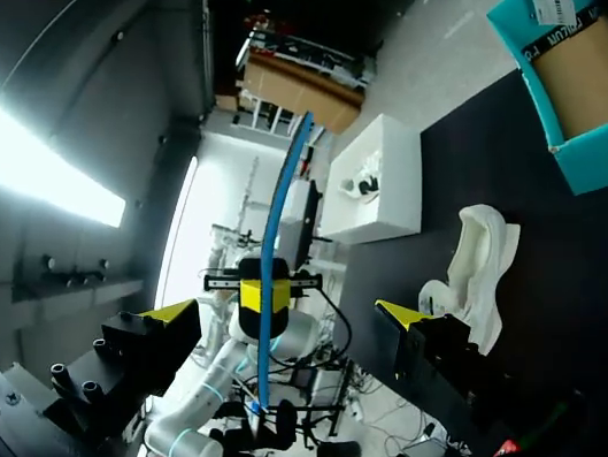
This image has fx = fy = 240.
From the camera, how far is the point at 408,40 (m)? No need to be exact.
2.0 m
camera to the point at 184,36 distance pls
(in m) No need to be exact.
2.4 m
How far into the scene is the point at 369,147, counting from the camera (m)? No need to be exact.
0.7 m
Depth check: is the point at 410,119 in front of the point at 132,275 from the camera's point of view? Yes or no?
yes
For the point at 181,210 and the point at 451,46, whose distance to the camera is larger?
the point at 181,210
